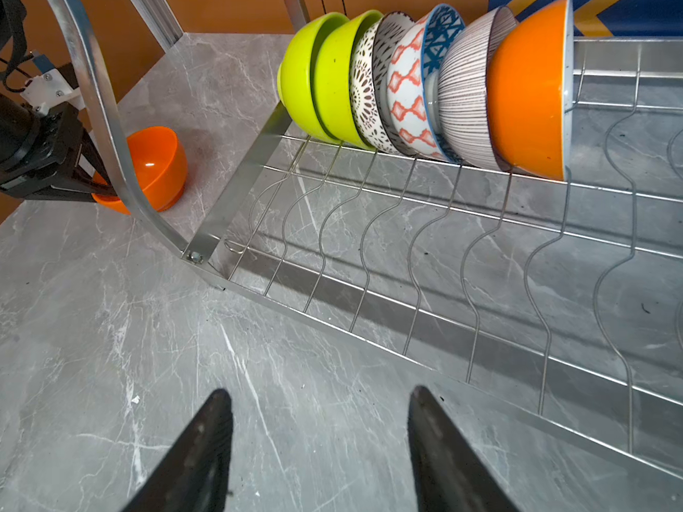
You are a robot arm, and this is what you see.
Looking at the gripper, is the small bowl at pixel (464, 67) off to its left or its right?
Right.
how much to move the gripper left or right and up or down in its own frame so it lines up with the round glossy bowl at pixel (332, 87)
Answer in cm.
0.8 cm to the right, then 4.2 cm up.
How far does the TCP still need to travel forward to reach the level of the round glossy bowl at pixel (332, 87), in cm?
23.2 cm.
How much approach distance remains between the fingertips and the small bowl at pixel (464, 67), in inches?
7.5 in.
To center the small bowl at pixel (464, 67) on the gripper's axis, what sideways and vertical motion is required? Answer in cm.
9.5 cm to the right, then 6.1 cm up.
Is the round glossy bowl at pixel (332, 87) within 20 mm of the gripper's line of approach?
No.
